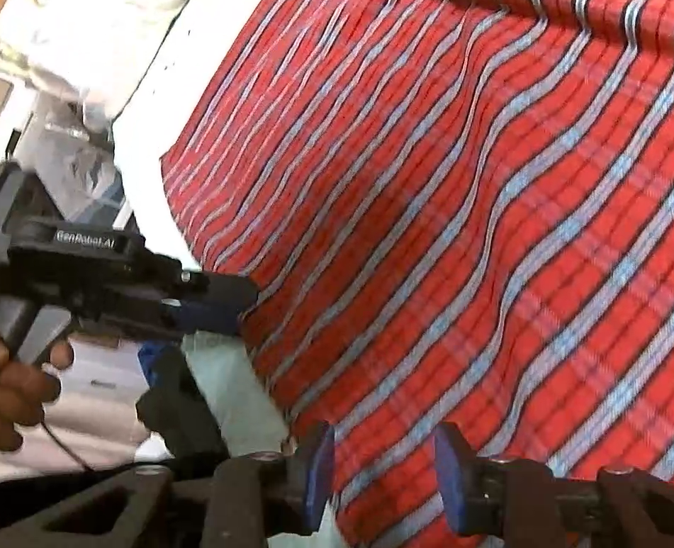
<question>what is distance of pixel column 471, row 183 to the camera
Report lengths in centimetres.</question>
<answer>21.8 centimetres.</answer>
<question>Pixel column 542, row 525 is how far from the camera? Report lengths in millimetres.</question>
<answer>68 millimetres.</answer>
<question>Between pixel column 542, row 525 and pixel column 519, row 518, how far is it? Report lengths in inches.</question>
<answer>0.2 inches.</answer>
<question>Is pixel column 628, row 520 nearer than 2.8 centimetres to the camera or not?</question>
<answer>No.</answer>
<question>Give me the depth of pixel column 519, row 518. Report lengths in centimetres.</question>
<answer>7.1 centimetres.</answer>
